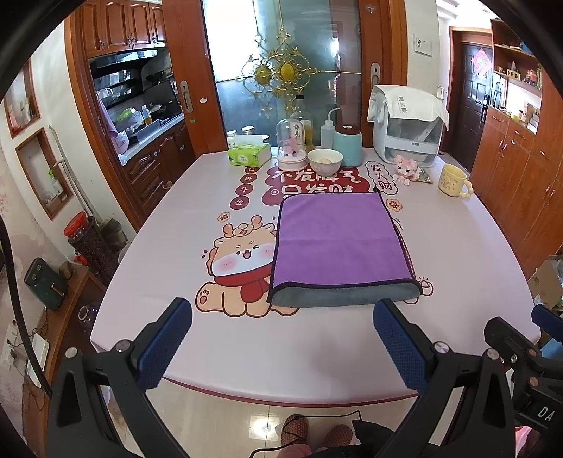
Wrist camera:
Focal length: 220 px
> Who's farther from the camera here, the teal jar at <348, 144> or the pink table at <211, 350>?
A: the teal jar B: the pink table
A
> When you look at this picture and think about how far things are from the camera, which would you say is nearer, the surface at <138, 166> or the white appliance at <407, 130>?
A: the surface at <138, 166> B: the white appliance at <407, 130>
B
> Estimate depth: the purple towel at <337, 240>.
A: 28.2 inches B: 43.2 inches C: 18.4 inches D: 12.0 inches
C
